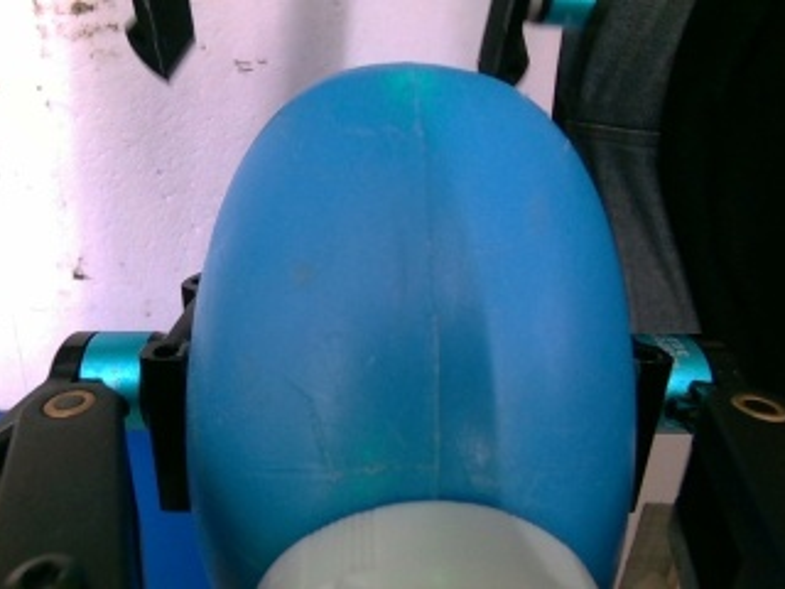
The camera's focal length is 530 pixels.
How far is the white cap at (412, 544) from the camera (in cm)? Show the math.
Actual size ≈ 3.0 cm
Edge pixels: (293, 544), (565, 544)
Apparent size = 565 − 293 = 272 px
Distance = focal length × actual size / apparent size = 530 × 3.0 / 272 = 5.8 cm
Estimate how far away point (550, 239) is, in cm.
6.9
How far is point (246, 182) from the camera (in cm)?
7.8
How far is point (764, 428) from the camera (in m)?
0.068
